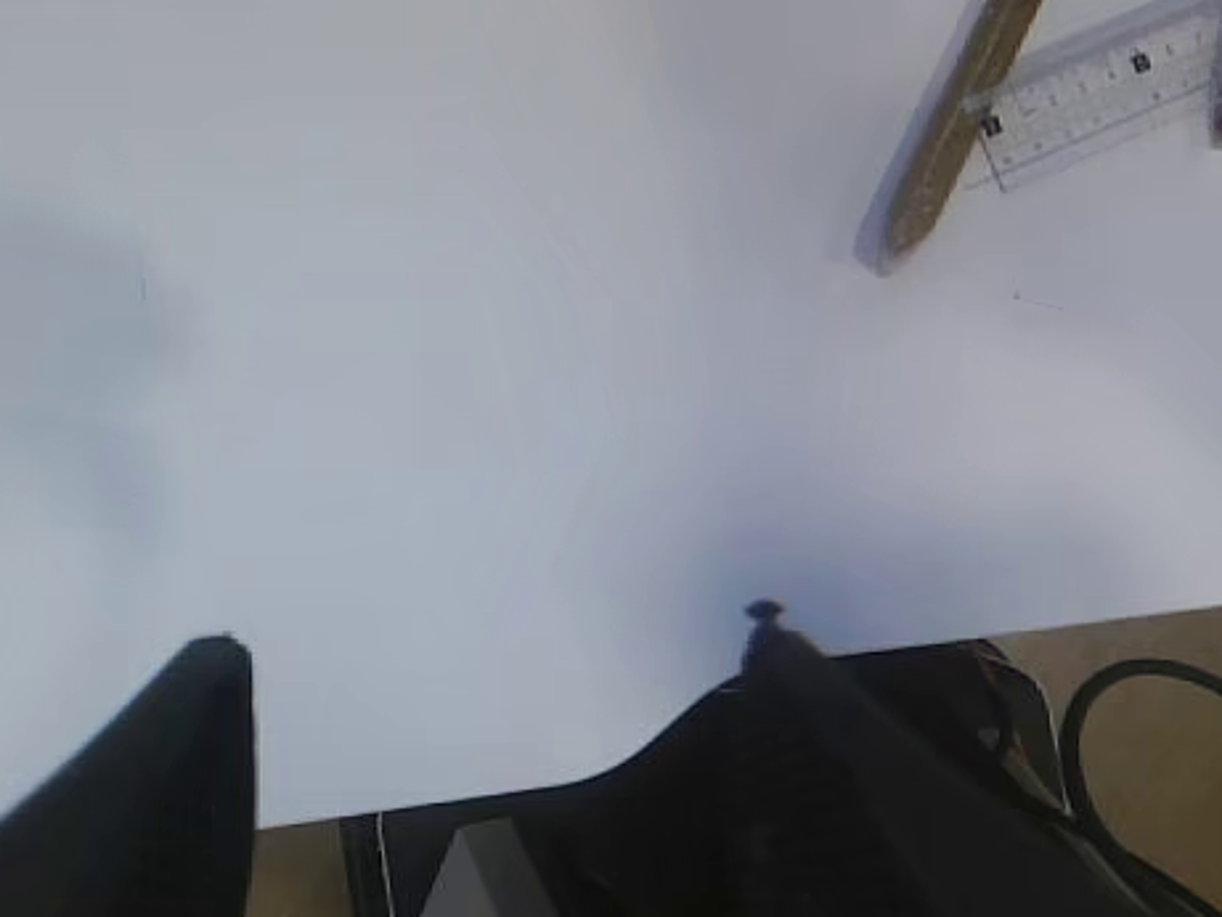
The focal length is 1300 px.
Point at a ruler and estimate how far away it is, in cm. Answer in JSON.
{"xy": [1143, 70], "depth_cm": 39.4}
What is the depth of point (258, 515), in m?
0.357
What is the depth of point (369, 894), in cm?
110.4
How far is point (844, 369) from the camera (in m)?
0.379
